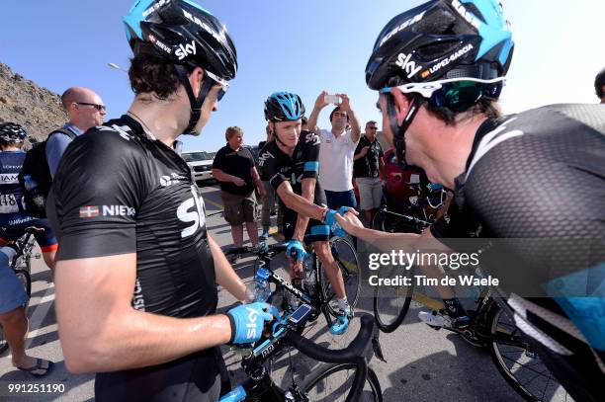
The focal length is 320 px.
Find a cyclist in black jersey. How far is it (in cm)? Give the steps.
Pixel: (301, 191)
Edges: (273, 94), (340, 333)
Size in the image = √((340 − 273)² + (333 − 94)²) = 248 px
True size ≈ 138.9 cm
Depth = focal length × true size / size in the image = 320 × 138.9 / 248 = 179.2 cm
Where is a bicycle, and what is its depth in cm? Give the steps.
Pixel: (315, 274)
Edges: (225, 252), (360, 289)
Size in the image = √((360 − 225)² + (289 − 252)²) = 140 px
True size ≈ 84.3 cm
Depth = focal length × true size / size in the image = 320 × 84.3 / 140 = 192.7 cm
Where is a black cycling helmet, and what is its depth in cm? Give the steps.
Pixel: (284, 107)
Edges: (265, 108), (303, 106)
Size in the image = √((303 − 265)² + (108 − 106)²) = 38 px
True size ≈ 21.2 cm
Depth = focal length × true size / size in the image = 320 × 21.2 / 38 = 178.5 cm
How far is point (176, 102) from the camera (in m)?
0.921
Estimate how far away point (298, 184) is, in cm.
184.4
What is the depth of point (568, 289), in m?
0.586
